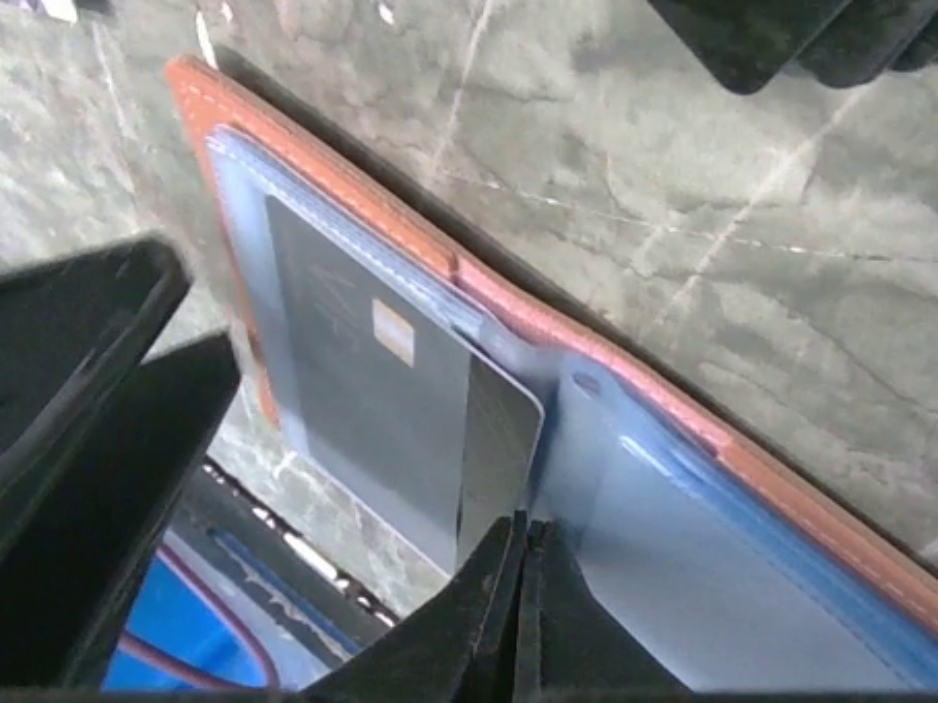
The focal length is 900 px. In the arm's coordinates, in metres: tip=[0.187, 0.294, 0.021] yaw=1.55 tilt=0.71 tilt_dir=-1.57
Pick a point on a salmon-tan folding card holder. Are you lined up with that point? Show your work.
Salmon-tan folding card holder: pixel (773, 600)
Where the gripper would land if lowered vertically: (566, 494)
Gap right in the image ≈ 0.041 m
Gap up in the image ≈ 0.021 m (measured in the arm's xy plane; from this camera angle, the point appears below the landing spot)
Image right, in the arm's axes = (cos(yaw), sin(yaw)) = (cos(1.55), sin(1.55)) = (0.021, 1.000)
Image up, in the arm's axes = (-sin(yaw), cos(yaw)) = (-1.000, 0.021)
Move = gap right * image right + gap up * image up = 0.041 * (0.021, 1.000) + 0.021 * (-1.000, 0.021) = (-0.020, 0.041) m
Target = tip + move = (0.187, 0.294) + (-0.020, 0.041) = (0.167, 0.335) m
Distance to move = sqrt((-0.020)^2 + 0.041^2) = 0.046 m
Lined up (within 0.02 m)? 0.046 >= 0.02, so no
